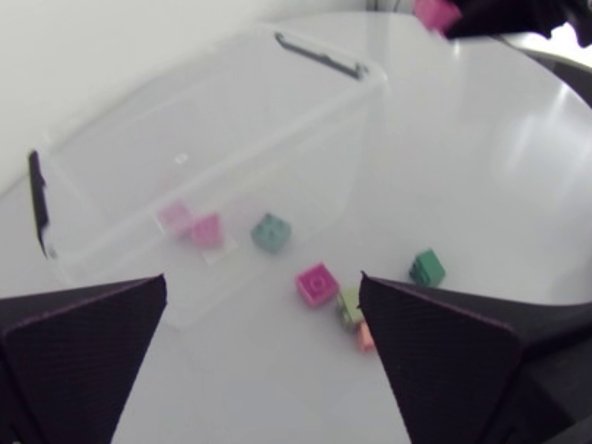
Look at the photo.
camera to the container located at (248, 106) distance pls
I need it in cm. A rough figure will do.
about 37 cm
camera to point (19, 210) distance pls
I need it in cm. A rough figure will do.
about 42 cm
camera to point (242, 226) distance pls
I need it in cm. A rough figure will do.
about 26 cm
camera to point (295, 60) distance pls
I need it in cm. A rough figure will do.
about 32 cm
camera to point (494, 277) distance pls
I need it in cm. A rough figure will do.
about 32 cm
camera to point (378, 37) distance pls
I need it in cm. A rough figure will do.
about 69 cm
